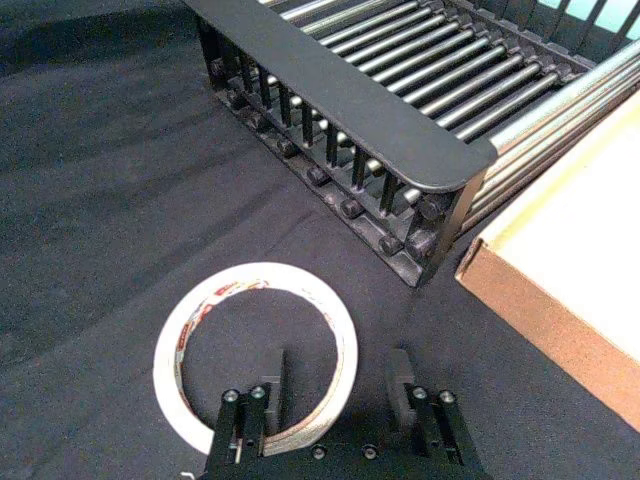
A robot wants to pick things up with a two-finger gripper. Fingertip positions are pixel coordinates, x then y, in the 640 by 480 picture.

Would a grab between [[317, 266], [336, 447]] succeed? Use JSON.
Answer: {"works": false, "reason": "blocked"}

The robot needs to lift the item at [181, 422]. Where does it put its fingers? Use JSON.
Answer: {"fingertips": [[137, 407], [209, 372]]}

